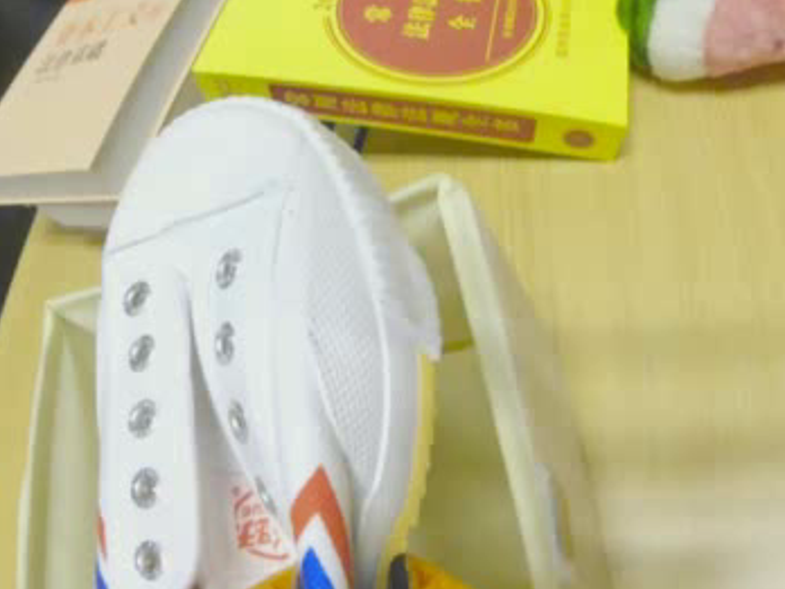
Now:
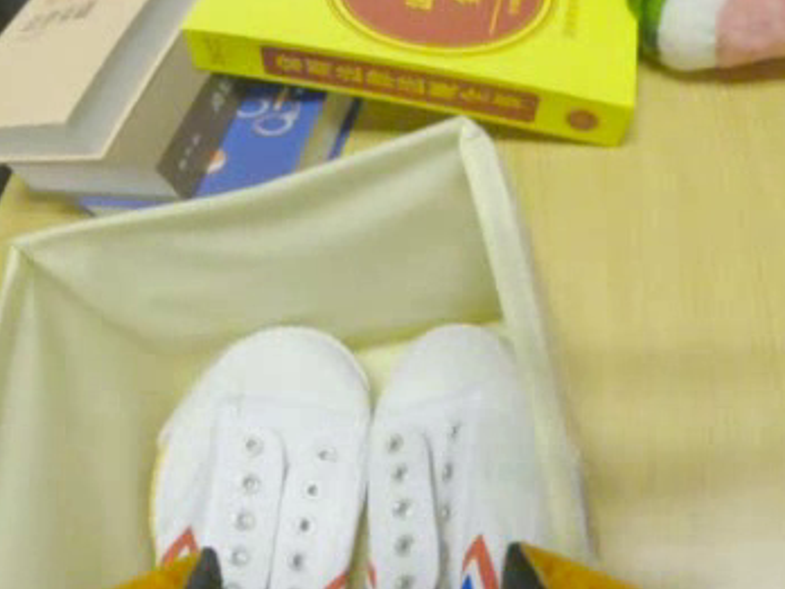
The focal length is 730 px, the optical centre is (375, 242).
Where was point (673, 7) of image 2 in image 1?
[660, 25]
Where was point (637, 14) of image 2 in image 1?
[627, 29]
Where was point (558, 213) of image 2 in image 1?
[558, 232]
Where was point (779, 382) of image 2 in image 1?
[773, 383]
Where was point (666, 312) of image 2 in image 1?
[666, 321]
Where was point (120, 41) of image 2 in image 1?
[134, 83]
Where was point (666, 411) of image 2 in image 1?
[668, 415]
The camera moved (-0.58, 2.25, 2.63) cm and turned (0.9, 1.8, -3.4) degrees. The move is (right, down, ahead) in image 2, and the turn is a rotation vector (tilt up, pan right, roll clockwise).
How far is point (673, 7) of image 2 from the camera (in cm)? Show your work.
Match in image 1: (660, 25)
Lens distortion: too large to triangulate
Estimated depth ≈ 38.6 cm
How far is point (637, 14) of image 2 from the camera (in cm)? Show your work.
Match in image 1: (627, 29)
Lens distortion: too large to triangulate
Estimated depth ≈ 41.2 cm
